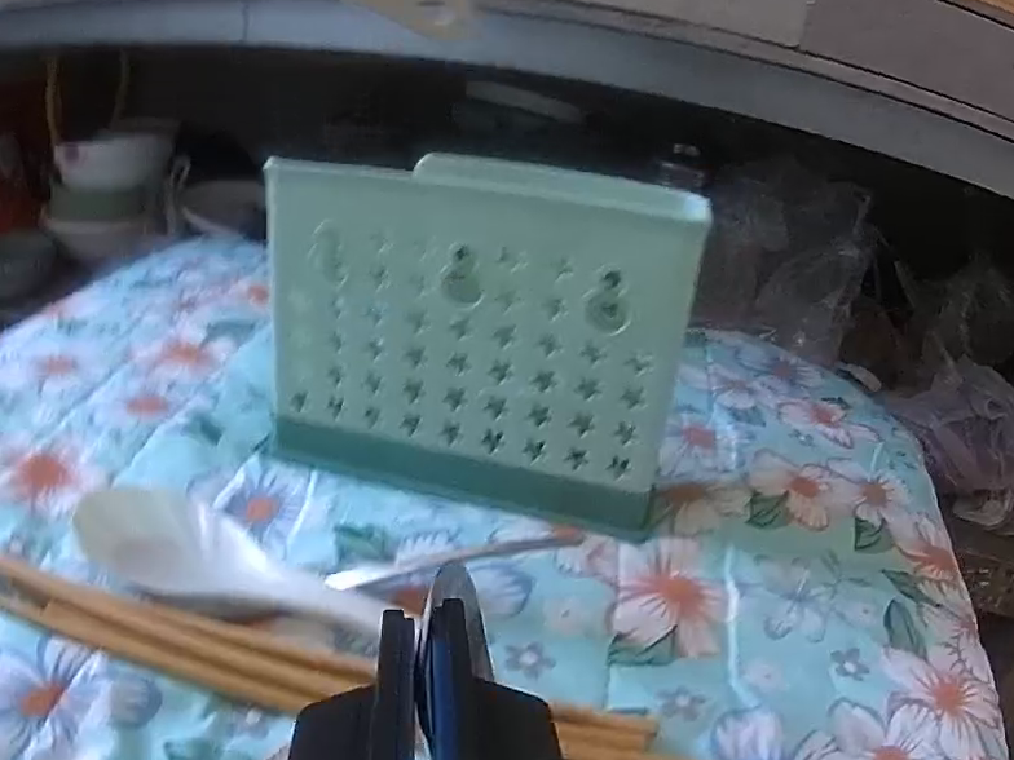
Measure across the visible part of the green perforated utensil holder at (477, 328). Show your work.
Physical size ≈ 17.7 cm
Opposite edges: (273, 286), (676, 367)
Size in the image = √((676 - 273)² + (367 - 286)²) = 411 px
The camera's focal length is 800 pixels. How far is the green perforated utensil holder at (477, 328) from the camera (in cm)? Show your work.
Distance = focal length × physical size / size in the image = 800 × 17.7 / 411 = 34.5 cm
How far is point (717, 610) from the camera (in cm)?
30.0
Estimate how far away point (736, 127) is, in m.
0.688
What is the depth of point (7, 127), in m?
0.947
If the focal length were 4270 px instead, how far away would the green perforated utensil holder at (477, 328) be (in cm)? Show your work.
Distance = focal length × physical size / size in the image = 4270 × 17.7 / 411 = 183.9 cm
